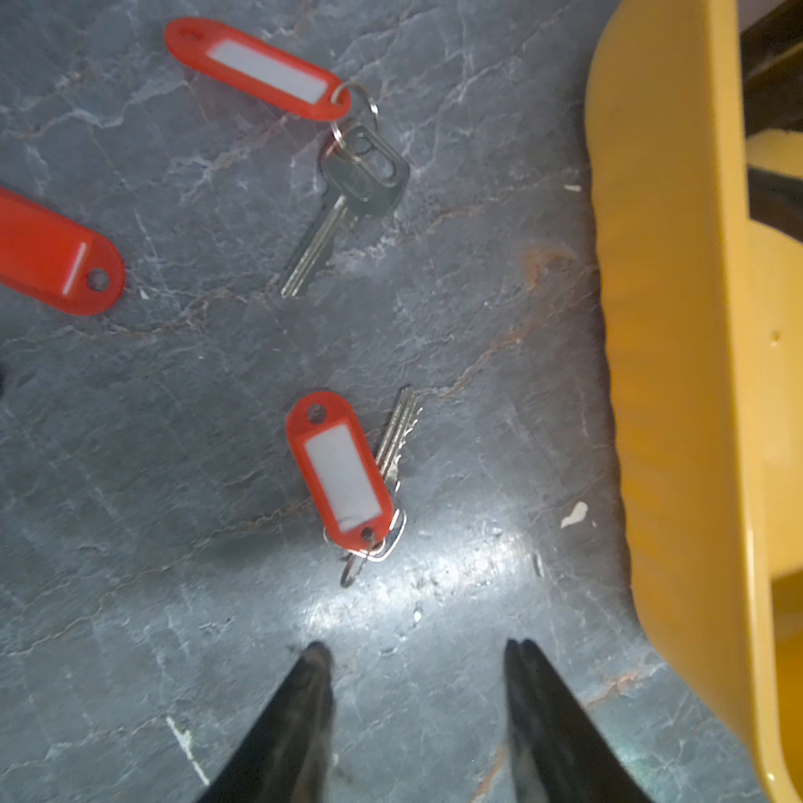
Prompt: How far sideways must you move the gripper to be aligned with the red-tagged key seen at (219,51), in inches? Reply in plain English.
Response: 2.1 inches to the left, roughly.

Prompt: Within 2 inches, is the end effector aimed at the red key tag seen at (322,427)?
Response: yes

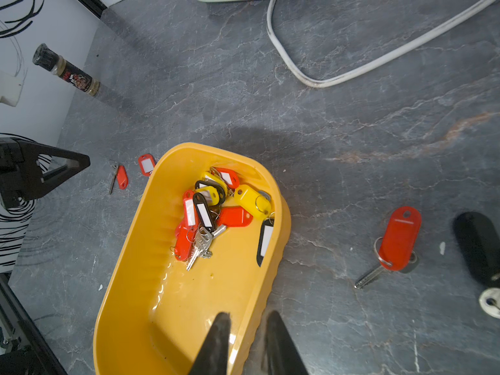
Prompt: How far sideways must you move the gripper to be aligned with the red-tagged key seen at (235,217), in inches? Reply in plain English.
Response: 0.6 inches to the left, roughly.

